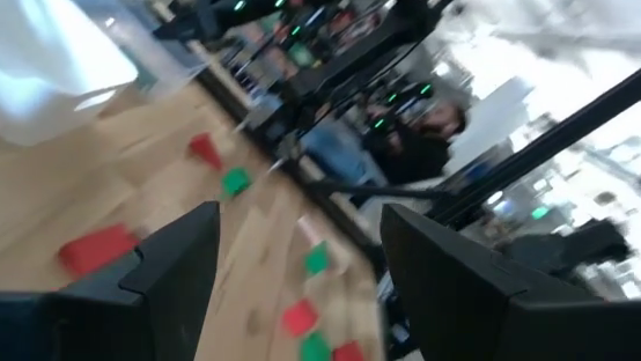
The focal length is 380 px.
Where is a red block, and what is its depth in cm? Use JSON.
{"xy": [97, 249], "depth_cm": 31.5}
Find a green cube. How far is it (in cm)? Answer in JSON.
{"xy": [318, 260], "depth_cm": 60.4}
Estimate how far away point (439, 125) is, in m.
2.163
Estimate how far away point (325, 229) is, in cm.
75.5
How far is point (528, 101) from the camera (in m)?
3.793
